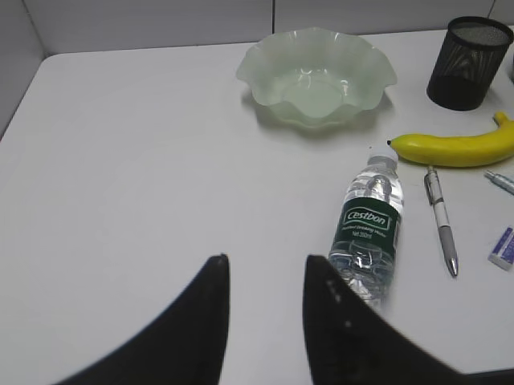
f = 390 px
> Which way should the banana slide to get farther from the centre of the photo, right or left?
right
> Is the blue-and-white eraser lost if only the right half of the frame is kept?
no
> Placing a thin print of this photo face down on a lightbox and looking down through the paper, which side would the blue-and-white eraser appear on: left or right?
left
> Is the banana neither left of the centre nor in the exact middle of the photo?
yes
